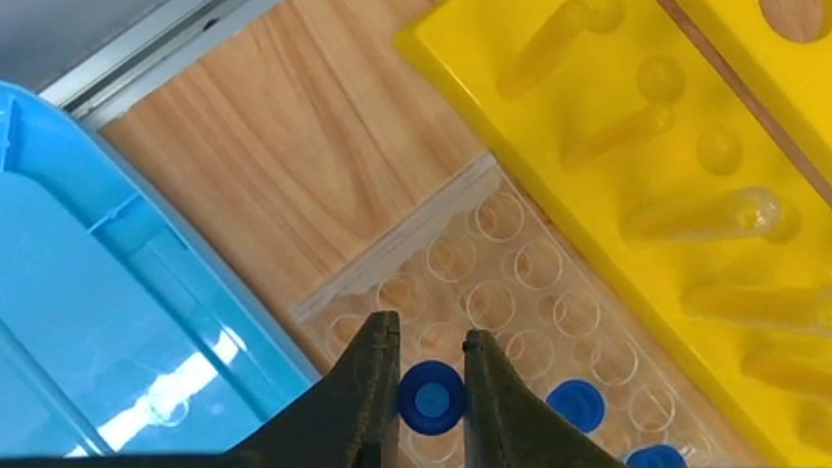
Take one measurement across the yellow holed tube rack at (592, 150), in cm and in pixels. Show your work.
Physical size: about 7.5 cm
Opposite edges: (630, 304), (792, 167)
Size in pixels = sqrt((792 - 630)^2 + (304 - 167)^2) = 212 px
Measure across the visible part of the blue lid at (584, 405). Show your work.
Physical size: about 1.2 cm
Opposite edges: (559, 385), (601, 420)
Size in pixels = sqrt((601 - 559)^2 + (420 - 385)^2) = 55 px
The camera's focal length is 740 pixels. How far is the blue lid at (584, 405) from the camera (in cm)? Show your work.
Distance = focal length * physical size / size in pixels = 740 * 1.2 / 55 = 16.1 cm
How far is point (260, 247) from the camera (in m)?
0.243
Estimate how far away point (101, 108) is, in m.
0.282
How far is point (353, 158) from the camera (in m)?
0.249
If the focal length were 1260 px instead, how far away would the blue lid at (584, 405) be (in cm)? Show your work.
Distance = focal length * physical size / size in pixels = 1260 * 1.2 / 55 = 27.5 cm
